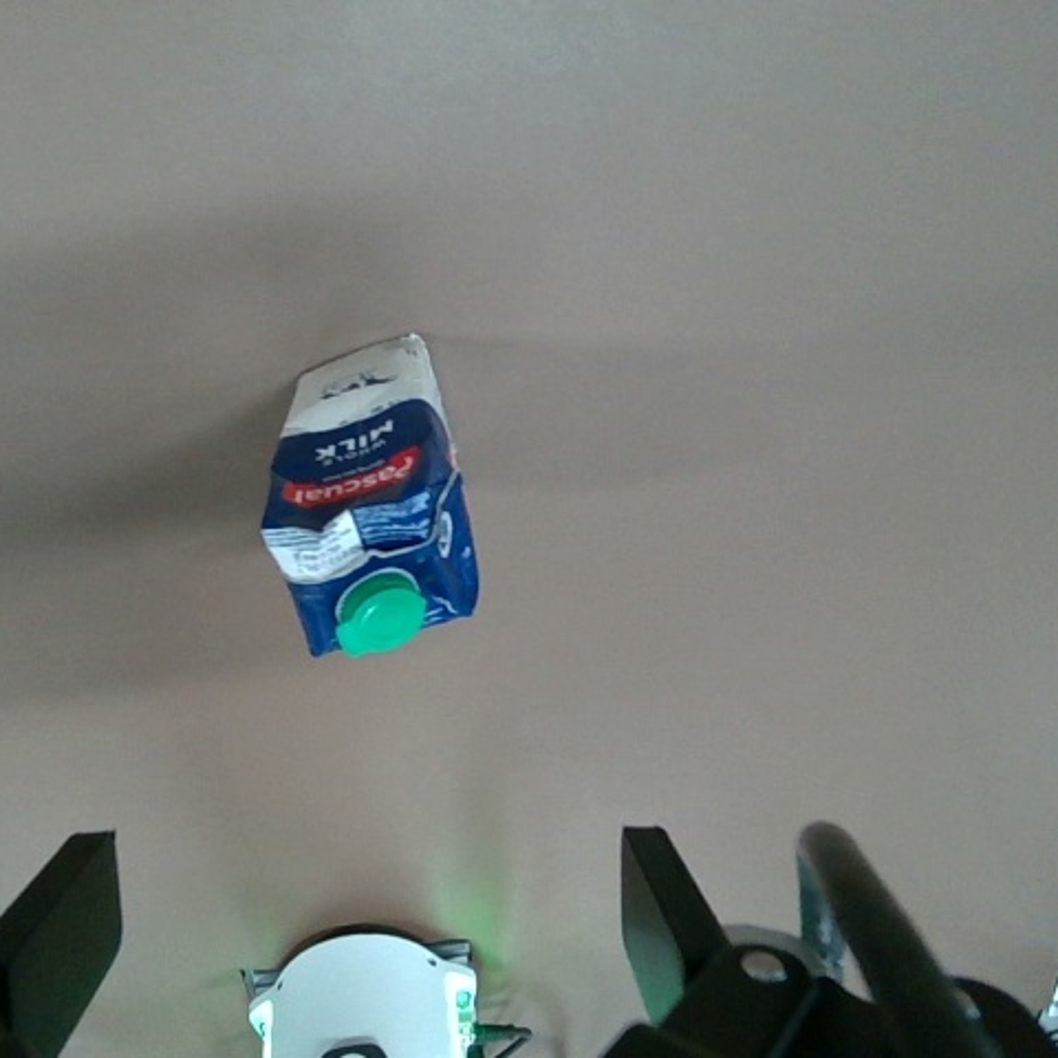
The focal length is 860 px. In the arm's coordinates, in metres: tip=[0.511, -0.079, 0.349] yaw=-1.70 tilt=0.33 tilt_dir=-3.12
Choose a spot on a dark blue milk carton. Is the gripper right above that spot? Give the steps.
Dark blue milk carton: pixel (369, 541)
Spot straight below the gripper: (367, 515)
Gap right in the picture ≈ 0.000 m
Gap up in the picture ≈ -0.010 m
Picture right, in the arm's axes = (cos(yaw), sin(yaw)) = (cos(-1.70), sin(-1.70)) = (-0.129, -0.992)
Picture up, in the arm's axes = (-sin(yaw), cos(yaw)) = (0.992, -0.129)
Move = gap right × picture right + gap up × picture up = 0.000 × (-0.129, -0.992) + (-0.010) × (0.992, -0.129) = (-0.010, 0.001) m
Target = tip + move = (0.511, -0.079) + (-0.010, 0.001) = (0.501, -0.078) m
Length of the move = √((-0.010)² + 0.001²) = 0.010 m
Lined up (within 0.02 m)? 0.010 < 0.02, so yes
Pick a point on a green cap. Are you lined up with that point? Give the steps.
Green cap: pixel (384, 607)
Spot straight below the gripper: (367, 515)
Gap right in the picture ≈ 0.005 m
Gap up in the picture ≈ -0.036 m
Picture right, in the arm's axes = (cos(yaw), sin(yaw)) = (cos(-1.70), sin(-1.70)) = (-0.129, -0.992)
Picture up, in the arm's axes = (-sin(yaw), cos(yaw)) = (0.992, -0.129)
Move = gap right × picture right + gap up × picture up = 0.005 × (-0.129, -0.992) + (-0.036) × (0.992, -0.129) = (-0.036, 0.000) m
Target = tip + move = (0.511, -0.079) + (-0.036, 0.000) = (0.475, -0.079) m
Length of the move = √((-0.036)² + 0.000²) = 0.036 m
Lined up (within 0.02 m)? 0.036 ≥ 0.02, so no
